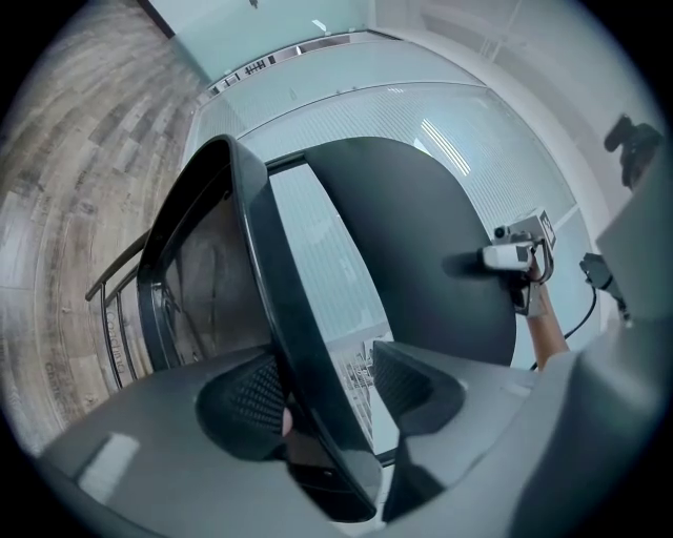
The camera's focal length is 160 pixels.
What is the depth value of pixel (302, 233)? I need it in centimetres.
52.8 centimetres.
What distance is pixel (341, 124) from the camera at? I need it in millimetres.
520 millimetres.
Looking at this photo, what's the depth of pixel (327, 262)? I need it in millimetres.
509 millimetres.
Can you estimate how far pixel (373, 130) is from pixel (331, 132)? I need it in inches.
6.6 inches.
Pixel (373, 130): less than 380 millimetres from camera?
No.
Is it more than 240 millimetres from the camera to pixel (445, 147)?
Yes.
